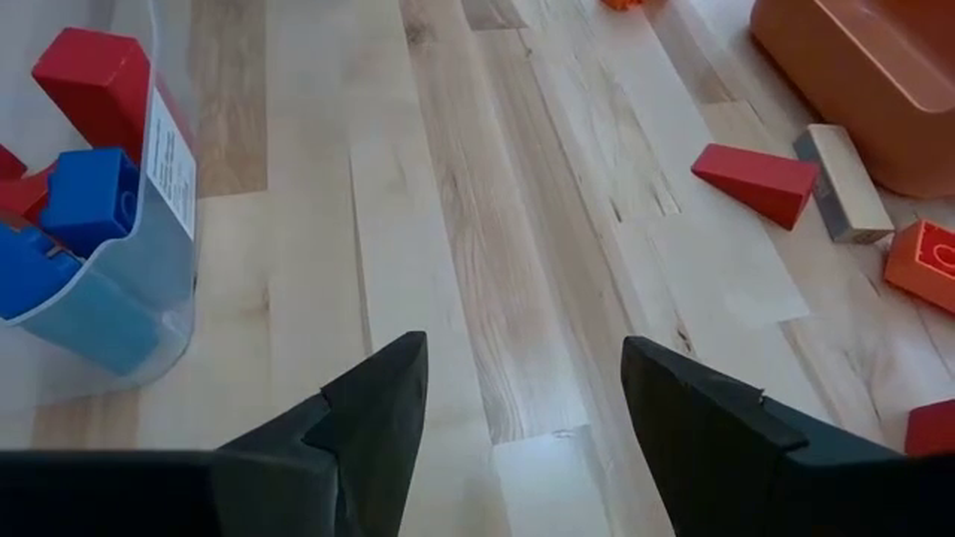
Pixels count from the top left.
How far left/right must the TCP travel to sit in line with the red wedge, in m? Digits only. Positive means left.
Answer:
-0.139
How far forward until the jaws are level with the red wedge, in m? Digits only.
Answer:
0.174
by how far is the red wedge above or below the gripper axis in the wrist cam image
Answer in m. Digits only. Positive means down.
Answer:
-0.011
